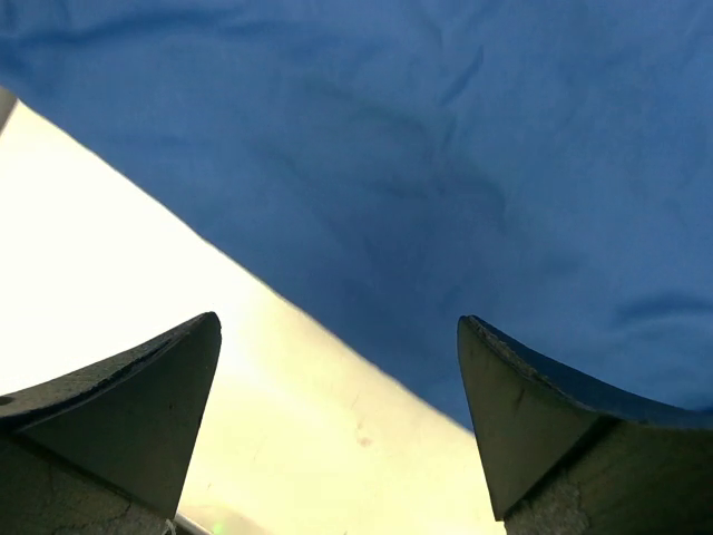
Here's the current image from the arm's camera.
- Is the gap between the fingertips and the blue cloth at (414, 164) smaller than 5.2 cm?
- No
